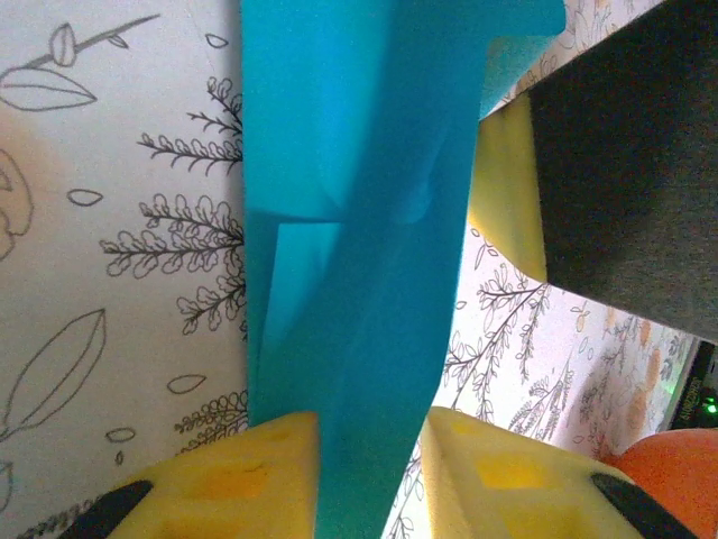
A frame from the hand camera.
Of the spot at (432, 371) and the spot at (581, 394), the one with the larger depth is the spot at (581, 394).
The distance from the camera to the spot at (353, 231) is 89 millimetres.
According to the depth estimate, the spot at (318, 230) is 88 millimetres from the camera.
